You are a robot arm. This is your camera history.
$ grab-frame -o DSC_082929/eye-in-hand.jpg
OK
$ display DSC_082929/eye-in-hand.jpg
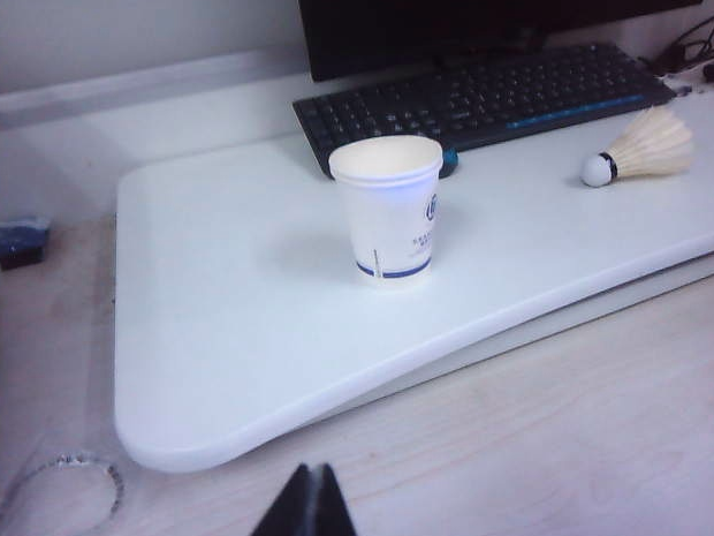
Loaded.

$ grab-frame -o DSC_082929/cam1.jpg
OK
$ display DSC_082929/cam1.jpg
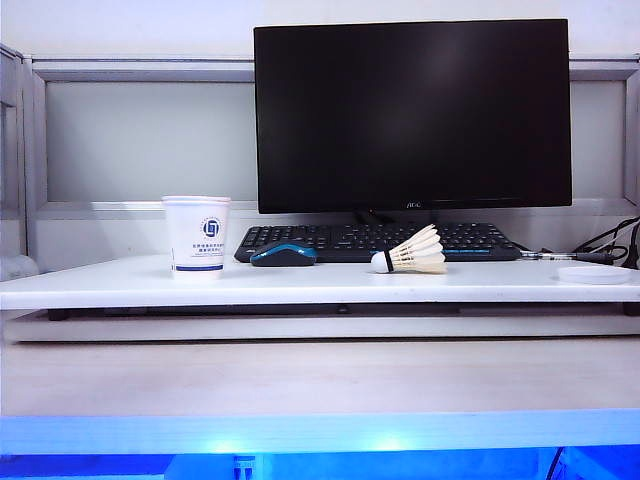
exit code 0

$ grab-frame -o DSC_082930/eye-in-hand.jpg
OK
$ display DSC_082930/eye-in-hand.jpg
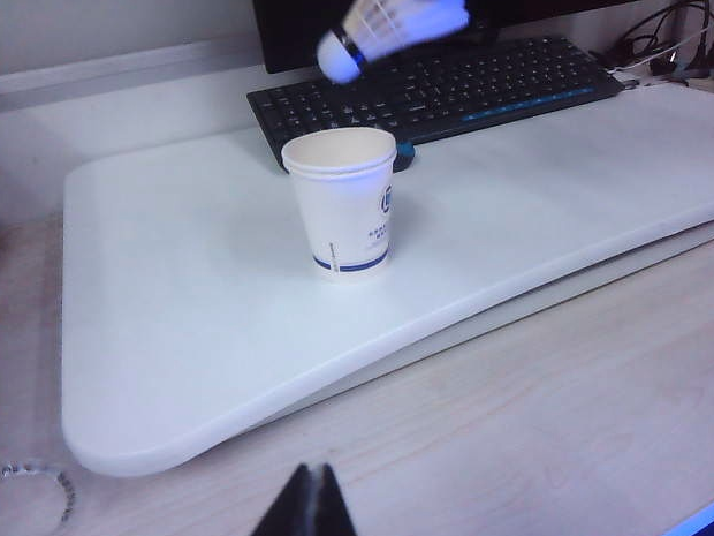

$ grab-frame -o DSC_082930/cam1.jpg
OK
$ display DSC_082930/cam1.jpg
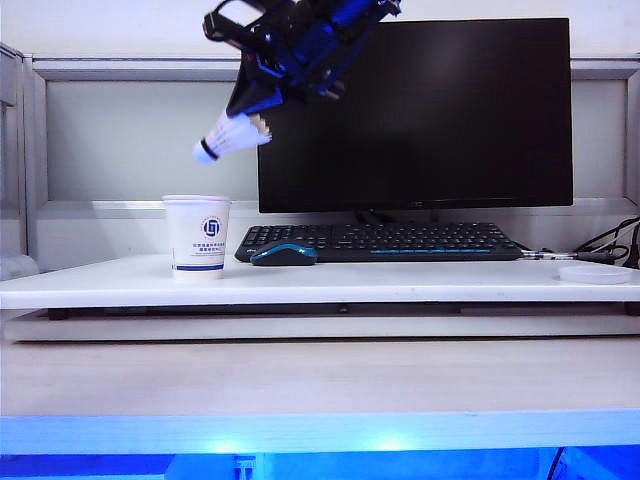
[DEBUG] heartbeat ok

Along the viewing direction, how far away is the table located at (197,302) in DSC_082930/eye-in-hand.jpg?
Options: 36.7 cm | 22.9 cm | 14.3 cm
36.7 cm
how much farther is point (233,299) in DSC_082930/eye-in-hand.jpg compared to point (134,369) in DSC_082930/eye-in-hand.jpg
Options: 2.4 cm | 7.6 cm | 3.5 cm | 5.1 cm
5.1 cm
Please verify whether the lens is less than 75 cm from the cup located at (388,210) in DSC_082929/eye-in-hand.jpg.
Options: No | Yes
Yes
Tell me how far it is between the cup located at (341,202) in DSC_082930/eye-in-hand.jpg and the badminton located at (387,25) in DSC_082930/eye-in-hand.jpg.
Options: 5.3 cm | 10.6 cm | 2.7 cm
10.6 cm
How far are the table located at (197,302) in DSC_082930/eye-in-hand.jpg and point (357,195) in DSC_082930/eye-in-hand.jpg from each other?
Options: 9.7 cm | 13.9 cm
13.9 cm
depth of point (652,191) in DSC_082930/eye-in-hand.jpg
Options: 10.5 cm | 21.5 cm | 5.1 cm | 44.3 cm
44.3 cm
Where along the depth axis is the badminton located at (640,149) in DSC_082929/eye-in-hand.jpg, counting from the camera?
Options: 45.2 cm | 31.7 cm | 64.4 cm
45.2 cm
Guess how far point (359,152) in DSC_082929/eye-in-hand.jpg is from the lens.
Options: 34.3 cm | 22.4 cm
34.3 cm
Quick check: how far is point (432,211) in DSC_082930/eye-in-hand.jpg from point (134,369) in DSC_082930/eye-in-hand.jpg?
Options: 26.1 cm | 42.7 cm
26.1 cm
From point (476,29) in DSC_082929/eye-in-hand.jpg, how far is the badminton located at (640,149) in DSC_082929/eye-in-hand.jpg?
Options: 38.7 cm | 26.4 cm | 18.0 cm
26.4 cm
